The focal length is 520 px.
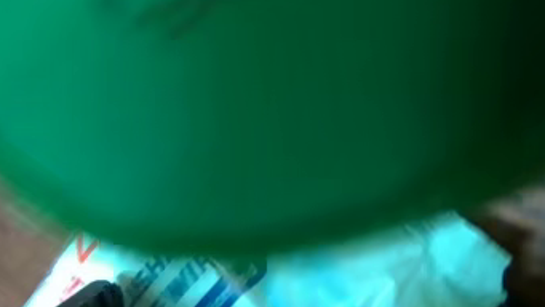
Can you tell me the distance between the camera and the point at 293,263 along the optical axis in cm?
9.8

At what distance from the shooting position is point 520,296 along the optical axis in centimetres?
9.7

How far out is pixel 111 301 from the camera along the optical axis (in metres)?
0.094

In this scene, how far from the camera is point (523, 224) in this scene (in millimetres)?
96

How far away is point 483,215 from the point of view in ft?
0.328

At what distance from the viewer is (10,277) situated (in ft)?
0.689

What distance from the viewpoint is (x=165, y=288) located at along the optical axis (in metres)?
0.103

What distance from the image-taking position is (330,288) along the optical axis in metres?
0.093

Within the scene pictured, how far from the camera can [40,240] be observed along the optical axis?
0.643 ft
